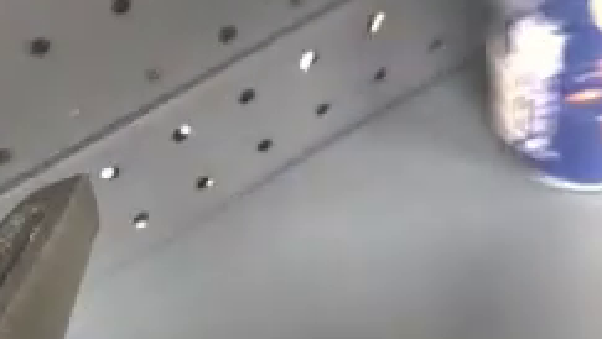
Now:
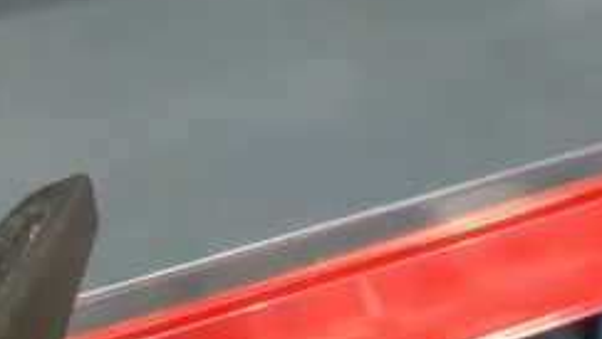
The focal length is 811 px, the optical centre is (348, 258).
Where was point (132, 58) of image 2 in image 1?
out of view
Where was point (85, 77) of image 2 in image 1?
out of view
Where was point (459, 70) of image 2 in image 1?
out of view
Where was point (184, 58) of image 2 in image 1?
out of view
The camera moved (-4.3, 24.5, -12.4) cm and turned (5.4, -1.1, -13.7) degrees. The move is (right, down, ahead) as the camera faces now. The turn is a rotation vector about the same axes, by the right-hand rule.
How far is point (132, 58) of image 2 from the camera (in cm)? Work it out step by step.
Match in image 1: out of view, so can't triangulate
Depth by eye ≈ 27.1 cm
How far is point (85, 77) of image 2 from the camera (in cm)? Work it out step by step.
Match in image 1: out of view, so can't triangulate
Depth by eye ≈ 26.4 cm
